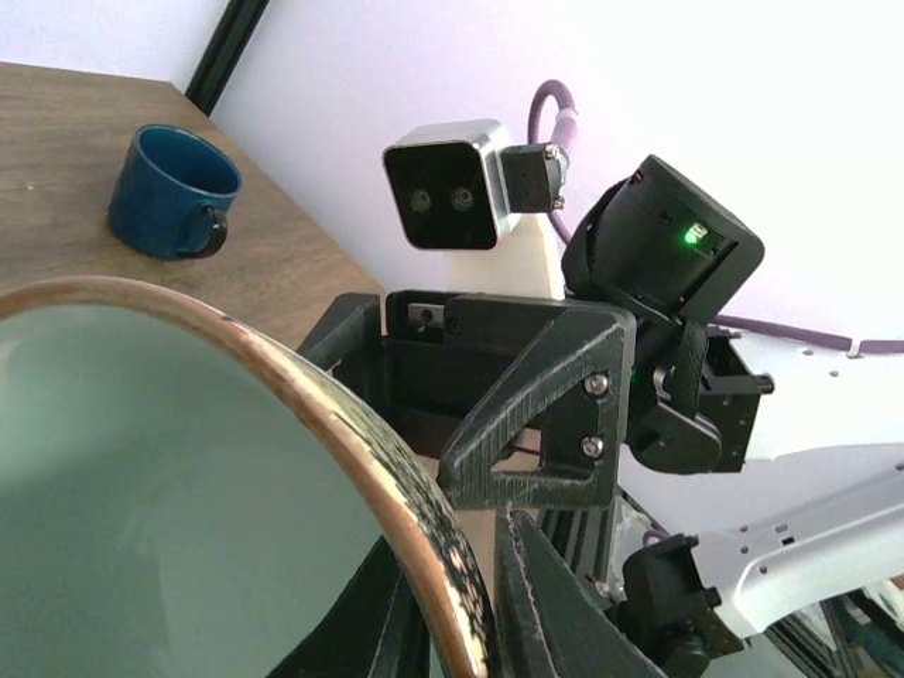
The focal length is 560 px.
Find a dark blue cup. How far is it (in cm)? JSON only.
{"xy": [177, 184], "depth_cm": 43.8}
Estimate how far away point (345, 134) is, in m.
0.728
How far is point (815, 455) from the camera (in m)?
0.671
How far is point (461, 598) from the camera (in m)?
0.063
